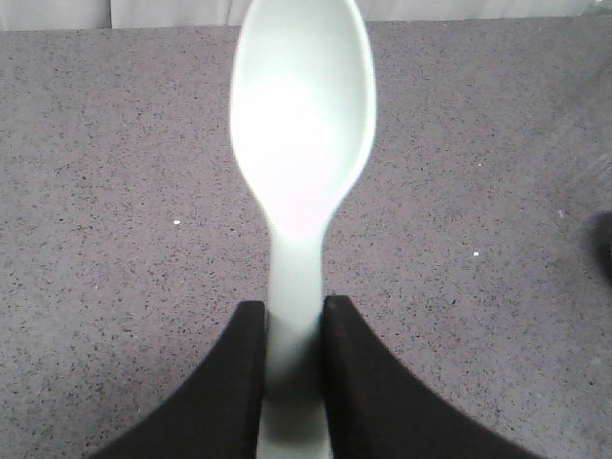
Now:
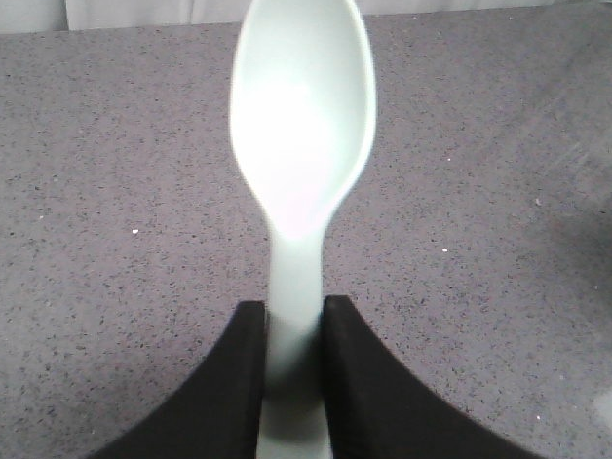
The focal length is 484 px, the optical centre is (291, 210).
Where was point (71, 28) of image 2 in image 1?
[115, 26]
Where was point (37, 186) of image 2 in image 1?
[84, 176]
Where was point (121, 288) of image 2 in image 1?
[163, 277]
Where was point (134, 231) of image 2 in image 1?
[176, 222]
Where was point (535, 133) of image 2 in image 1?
[565, 141]
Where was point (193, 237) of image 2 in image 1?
[231, 231]
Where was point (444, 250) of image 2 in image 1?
[475, 254]
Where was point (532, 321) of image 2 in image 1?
[562, 326]
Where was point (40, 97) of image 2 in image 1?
[86, 92]
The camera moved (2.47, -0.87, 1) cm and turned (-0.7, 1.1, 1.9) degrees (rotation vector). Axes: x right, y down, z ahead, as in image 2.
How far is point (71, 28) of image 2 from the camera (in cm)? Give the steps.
Match in image 1: (115, 26)
Lens distortion: small
Without the rotation = (115, 26) rotated by (0.7, -1.1, -1.9) degrees = (97, 24)
Disparity in x = 97 - 71 = 26 px
Pixels from centre = 97 - 291 = -194 px
Depth = (focal length × move right - pixels from centre × move ahead) / disparity = (484 × 2.47 - (-194) × 1) / 26 = (1195.48 - (-194)) / 26 = 1389.48 / 26 = 53.4 cm
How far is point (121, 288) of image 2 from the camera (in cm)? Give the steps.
Match in image 1: (163, 277)
Lens distortion: small
Without the rotation = (163, 277) rotated by (0.7, -1.1, -1.9) degrees = (155, 276)
Disparity in x = 155 - 121 = 34 px
Pixels from centre = 155 - 291 = -136 px
Depth = (focal length × move right - pixels from centre × move ahead) / disparity = (484 × 2.47 - (-136) × 1) / 34 = (1195.48 - (-136)) / 34 = 1331.48 / 34 = 39.2 cm
